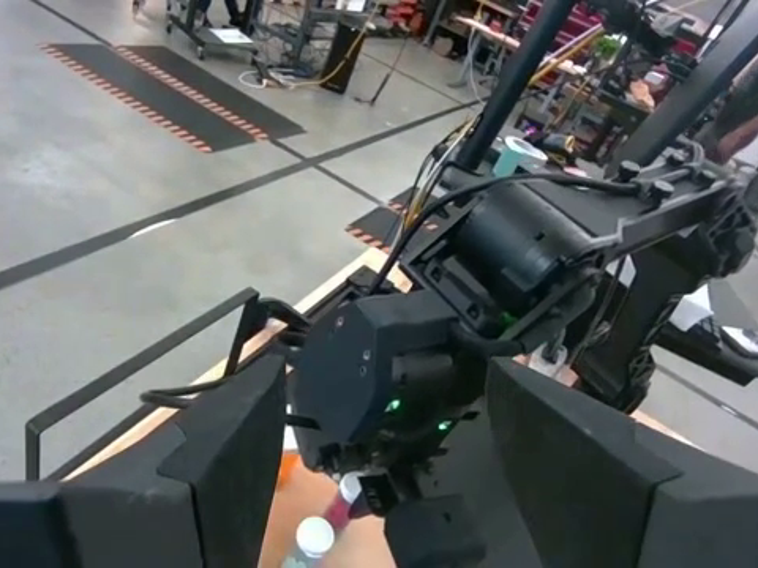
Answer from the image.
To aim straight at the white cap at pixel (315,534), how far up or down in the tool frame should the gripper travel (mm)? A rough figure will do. 231 mm down
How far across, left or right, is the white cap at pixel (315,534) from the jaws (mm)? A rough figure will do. 30 mm to the left
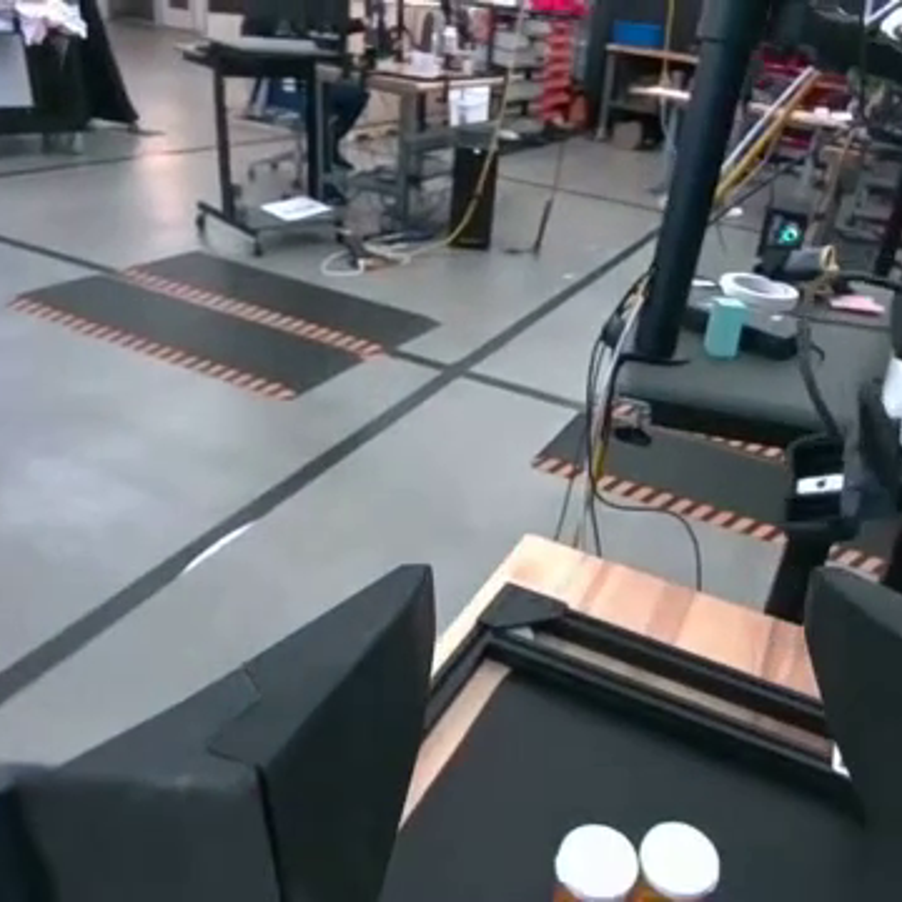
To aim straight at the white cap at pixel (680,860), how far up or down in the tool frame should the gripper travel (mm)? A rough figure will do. 316 mm down
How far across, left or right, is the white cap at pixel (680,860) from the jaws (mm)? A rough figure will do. 62 mm to the right
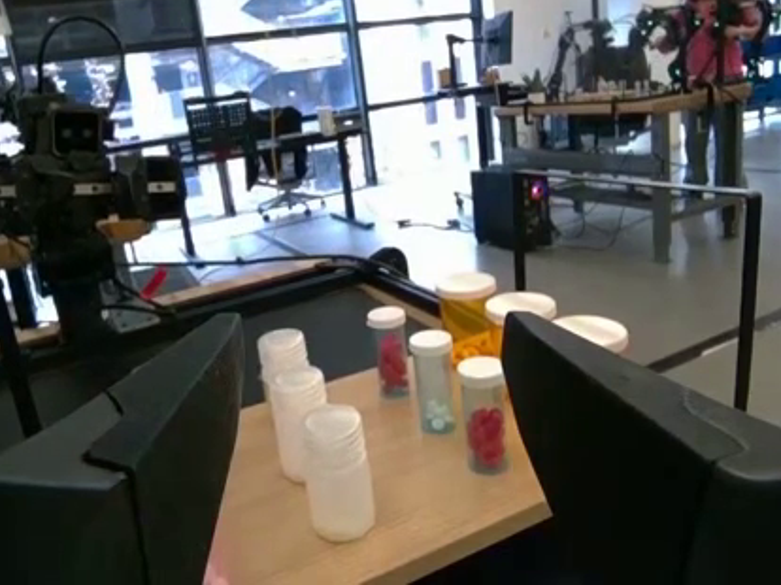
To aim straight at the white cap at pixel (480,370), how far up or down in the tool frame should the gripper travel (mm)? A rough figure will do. 136 mm down
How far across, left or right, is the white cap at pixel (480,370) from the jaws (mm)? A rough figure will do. 78 mm to the right
